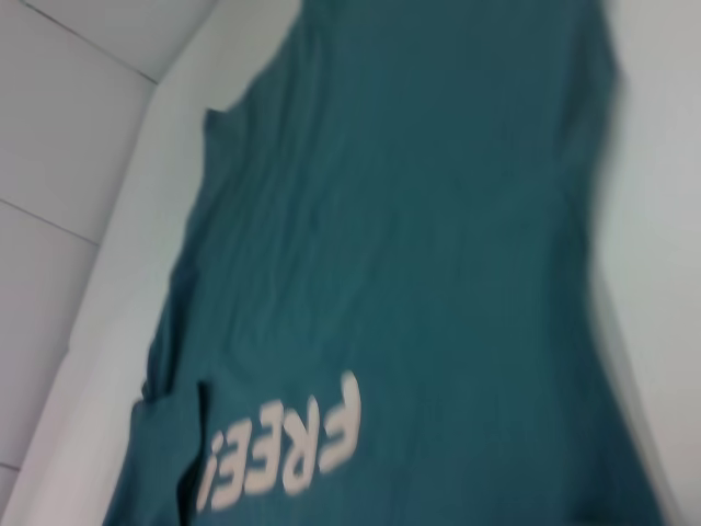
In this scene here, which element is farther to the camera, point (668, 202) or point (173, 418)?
point (173, 418)

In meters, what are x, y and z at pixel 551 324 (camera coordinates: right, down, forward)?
(0.083, 0.025, 0.283)

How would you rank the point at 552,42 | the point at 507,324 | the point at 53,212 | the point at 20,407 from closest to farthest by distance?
the point at 507,324, the point at 552,42, the point at 20,407, the point at 53,212

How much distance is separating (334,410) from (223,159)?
0.438m

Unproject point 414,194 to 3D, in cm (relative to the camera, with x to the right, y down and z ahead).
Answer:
(3.5, -4.3, 40.2)

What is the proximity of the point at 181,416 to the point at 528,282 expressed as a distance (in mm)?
354

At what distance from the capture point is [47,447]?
860mm

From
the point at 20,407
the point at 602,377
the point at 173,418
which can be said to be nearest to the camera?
the point at 602,377

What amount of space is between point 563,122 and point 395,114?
163 mm

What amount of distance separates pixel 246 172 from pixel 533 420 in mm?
472

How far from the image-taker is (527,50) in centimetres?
37.3

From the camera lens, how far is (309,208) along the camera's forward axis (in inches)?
20.56

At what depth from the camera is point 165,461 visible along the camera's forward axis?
538 mm

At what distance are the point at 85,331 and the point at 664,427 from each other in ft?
2.910

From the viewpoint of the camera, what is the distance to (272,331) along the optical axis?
0.486m

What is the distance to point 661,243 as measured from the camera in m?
0.262

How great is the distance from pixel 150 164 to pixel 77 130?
22.0 cm

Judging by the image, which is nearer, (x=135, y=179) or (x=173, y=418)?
(x=173, y=418)

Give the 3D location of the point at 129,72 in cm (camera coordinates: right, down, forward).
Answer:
(-44.5, -37.9, 131.3)

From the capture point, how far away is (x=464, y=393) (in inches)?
11.94

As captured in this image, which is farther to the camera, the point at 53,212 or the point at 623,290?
the point at 53,212

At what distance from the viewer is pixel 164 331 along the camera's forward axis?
2.067 feet

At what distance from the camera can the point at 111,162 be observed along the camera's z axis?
1.236 m
